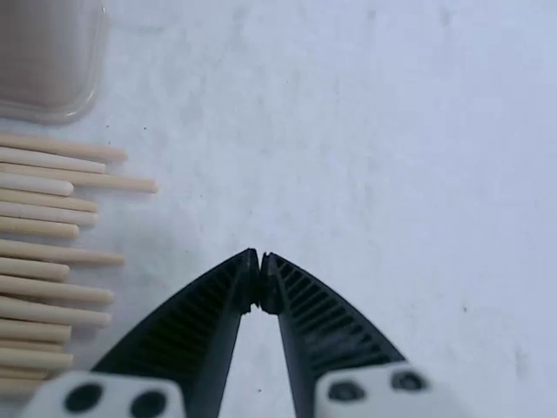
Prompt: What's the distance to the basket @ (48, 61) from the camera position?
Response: 133 mm

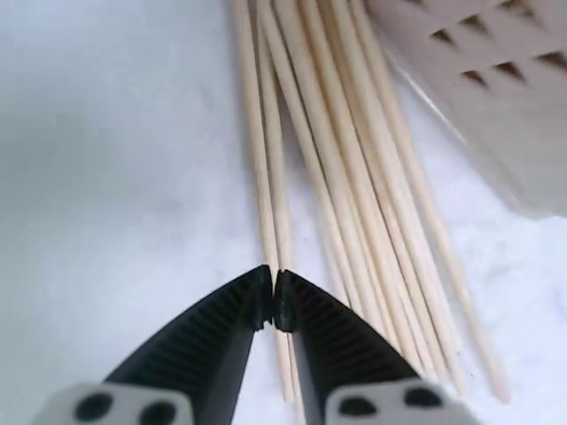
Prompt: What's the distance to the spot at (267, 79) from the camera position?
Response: 150 mm

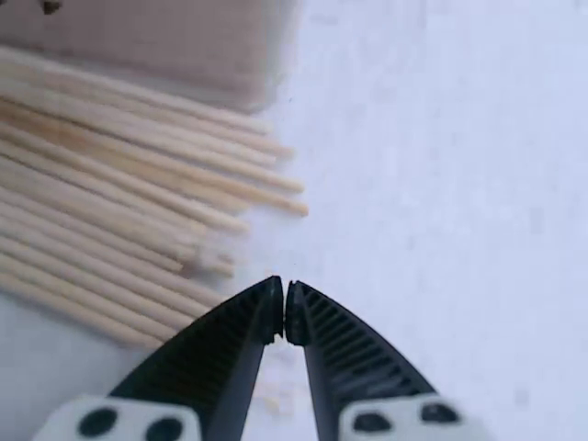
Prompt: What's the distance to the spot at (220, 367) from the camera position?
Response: 89 mm

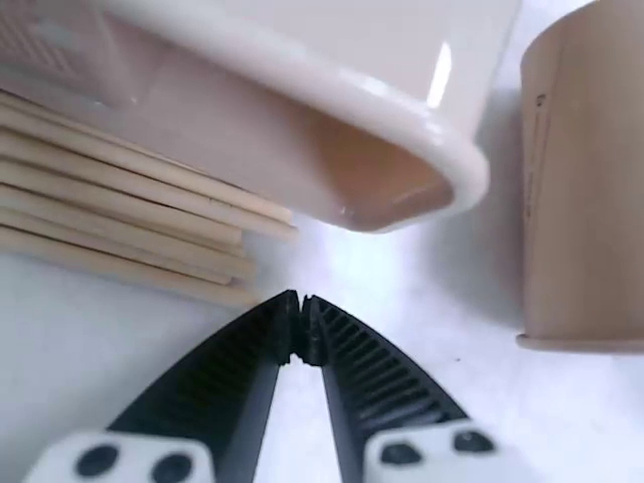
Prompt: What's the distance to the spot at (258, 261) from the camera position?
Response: 135 mm

